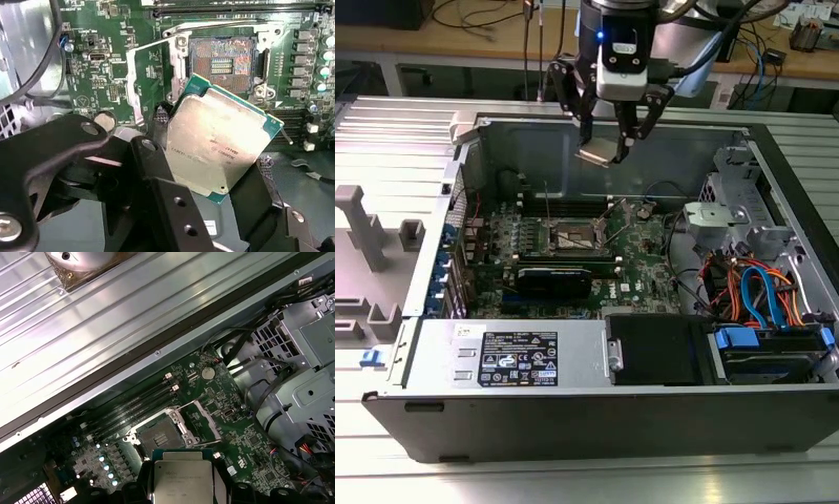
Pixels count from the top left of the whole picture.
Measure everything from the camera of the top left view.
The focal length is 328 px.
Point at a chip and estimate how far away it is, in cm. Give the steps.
Pixel: (223, 142)
Opposite edges: (169, 117), (252, 164)
Span in the image = √((252 − 169)² + (164 − 117)²) = 95 px
Real span ≈ 4.4 cm
Distance = focal length × real span ÷ span in the image = 328 × 4.4 ÷ 95 = 15.2 cm
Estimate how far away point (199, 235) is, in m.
0.081
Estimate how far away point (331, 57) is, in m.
0.285
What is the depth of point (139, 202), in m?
0.097
